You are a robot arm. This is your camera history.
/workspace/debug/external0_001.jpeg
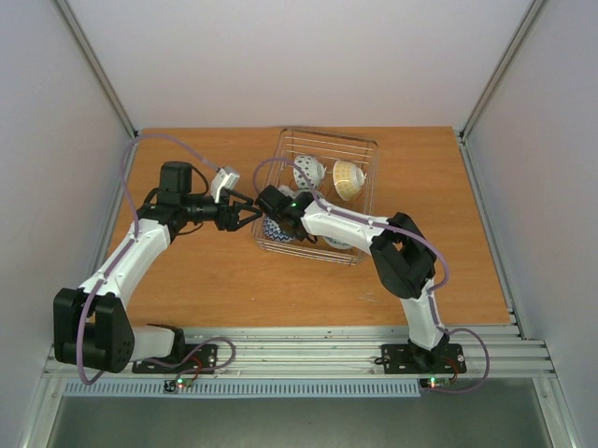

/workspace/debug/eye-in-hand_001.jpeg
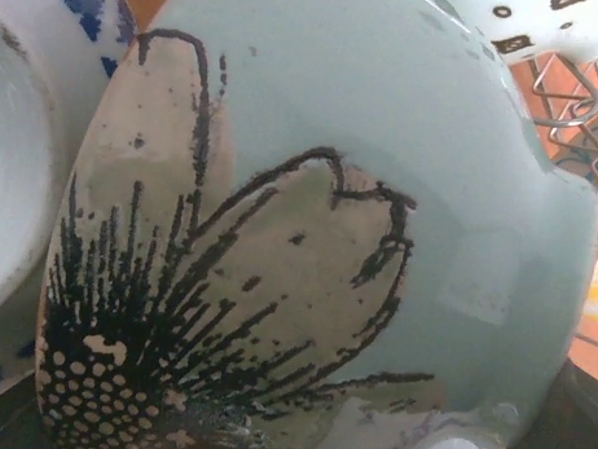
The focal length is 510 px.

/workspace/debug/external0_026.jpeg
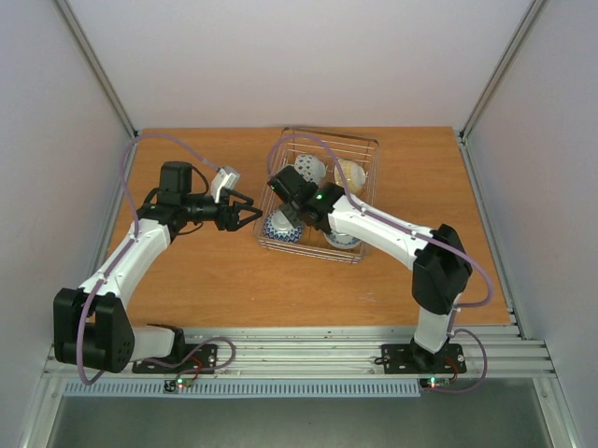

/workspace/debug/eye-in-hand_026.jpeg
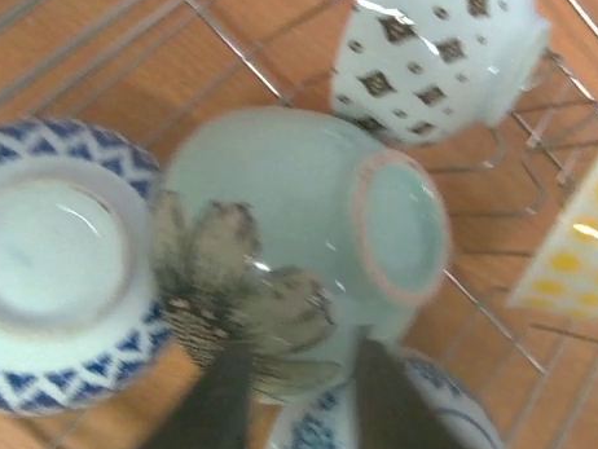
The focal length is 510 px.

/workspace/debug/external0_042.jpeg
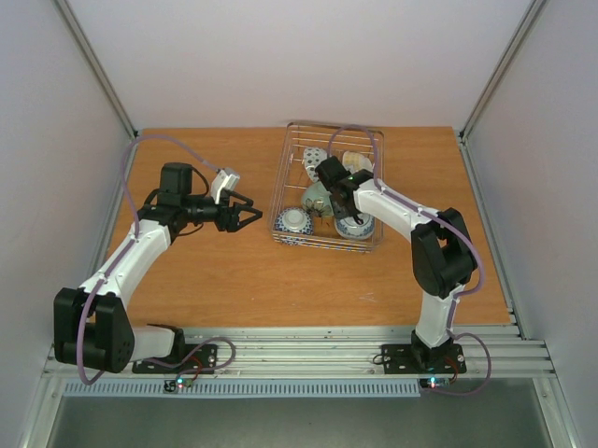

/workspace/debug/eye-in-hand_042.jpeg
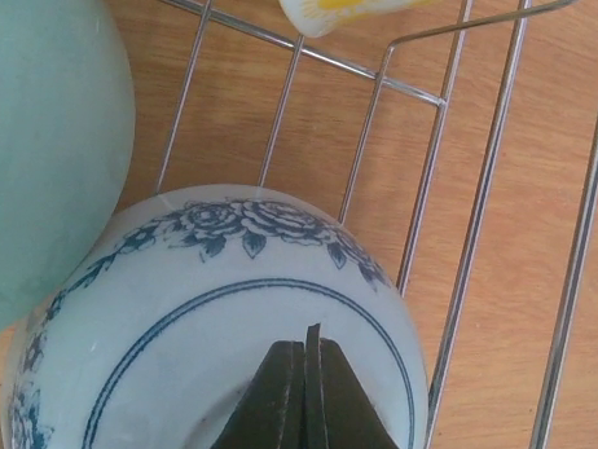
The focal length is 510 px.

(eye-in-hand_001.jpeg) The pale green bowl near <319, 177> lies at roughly 6 centimeters from the camera.
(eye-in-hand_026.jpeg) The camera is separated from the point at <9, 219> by 15 centimeters.
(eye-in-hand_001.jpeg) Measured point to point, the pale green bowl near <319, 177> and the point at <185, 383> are 3 centimeters apart.
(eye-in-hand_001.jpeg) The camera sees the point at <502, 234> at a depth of 7 centimeters.
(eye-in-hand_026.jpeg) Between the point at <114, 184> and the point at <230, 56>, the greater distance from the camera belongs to the point at <230, 56>.
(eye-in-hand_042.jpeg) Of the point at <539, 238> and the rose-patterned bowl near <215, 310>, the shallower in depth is the rose-patterned bowl near <215, 310>.
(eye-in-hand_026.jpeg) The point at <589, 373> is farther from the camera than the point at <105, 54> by 9 centimeters.
